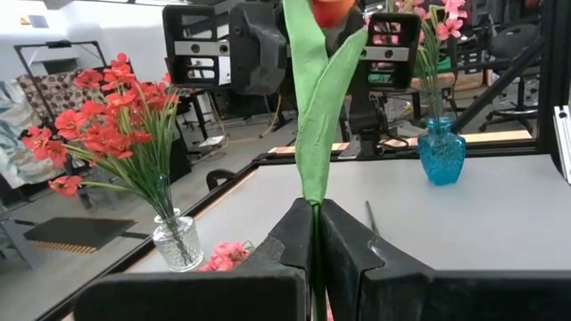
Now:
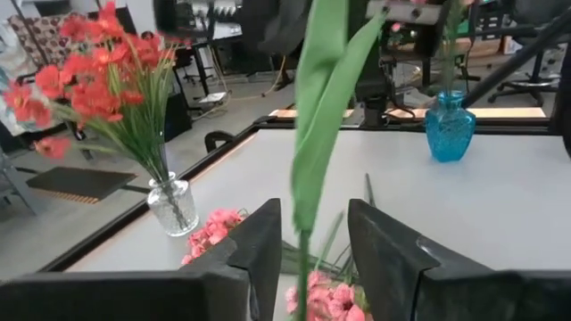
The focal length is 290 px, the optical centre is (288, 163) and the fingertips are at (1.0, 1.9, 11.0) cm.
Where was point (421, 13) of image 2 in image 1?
[393, 54]
